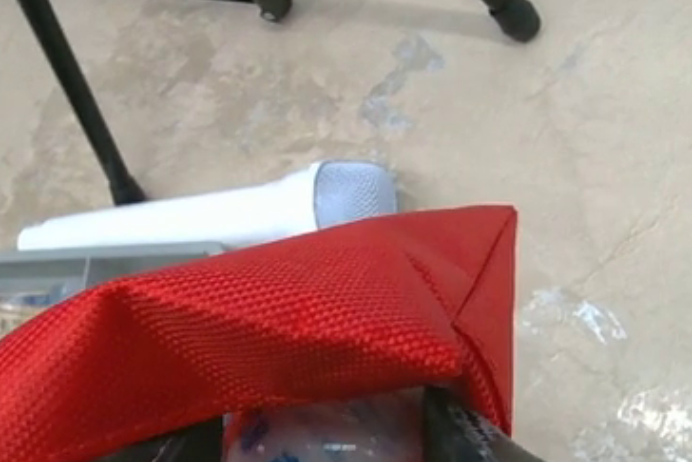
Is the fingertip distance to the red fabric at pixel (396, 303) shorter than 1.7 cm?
Nope.
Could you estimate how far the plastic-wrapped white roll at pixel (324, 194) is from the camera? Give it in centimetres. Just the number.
35.4
